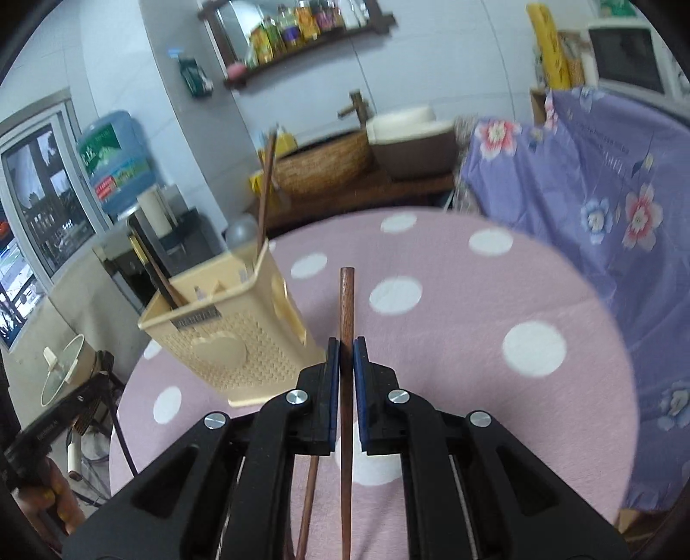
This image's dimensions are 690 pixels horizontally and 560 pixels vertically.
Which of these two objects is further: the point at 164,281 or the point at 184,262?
the point at 184,262

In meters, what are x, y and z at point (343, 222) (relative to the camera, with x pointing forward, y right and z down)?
(0.594, -0.006, -0.127)

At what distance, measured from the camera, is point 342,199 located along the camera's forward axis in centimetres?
73.7

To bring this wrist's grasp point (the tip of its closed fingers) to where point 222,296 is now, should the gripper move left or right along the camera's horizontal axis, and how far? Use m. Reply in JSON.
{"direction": "left", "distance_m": 0.091}

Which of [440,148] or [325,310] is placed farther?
[440,148]

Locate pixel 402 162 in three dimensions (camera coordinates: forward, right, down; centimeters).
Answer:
(62.6, 14.6, -29.7)

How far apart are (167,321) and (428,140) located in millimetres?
637

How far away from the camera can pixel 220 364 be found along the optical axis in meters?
0.229

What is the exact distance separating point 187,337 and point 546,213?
0.763m

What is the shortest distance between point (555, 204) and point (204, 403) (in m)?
0.837

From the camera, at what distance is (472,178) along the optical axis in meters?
0.603

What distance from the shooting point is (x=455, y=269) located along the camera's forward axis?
1.164 feet

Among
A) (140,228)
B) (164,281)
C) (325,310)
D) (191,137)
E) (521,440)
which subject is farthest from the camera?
(191,137)

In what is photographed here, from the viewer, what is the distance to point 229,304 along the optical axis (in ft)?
0.606

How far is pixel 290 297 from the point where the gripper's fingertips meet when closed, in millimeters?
136

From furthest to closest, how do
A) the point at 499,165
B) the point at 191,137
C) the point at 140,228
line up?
1. the point at 191,137
2. the point at 140,228
3. the point at 499,165

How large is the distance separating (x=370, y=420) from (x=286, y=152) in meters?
1.183

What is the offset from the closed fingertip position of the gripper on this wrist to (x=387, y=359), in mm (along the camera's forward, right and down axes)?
(150, 45, 53)

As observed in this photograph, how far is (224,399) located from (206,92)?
3.511ft

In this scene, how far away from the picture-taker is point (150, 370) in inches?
15.34

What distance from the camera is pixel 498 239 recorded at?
371mm

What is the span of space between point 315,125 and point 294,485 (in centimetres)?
121.0

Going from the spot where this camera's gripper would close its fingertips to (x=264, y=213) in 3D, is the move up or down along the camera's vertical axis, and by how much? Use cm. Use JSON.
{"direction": "up", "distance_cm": 9.3}

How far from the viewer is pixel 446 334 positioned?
277mm

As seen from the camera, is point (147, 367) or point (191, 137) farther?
point (191, 137)

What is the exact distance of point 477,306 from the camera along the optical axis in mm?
290

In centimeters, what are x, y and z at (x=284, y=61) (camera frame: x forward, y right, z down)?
(82.5, -26.1, -92.2)
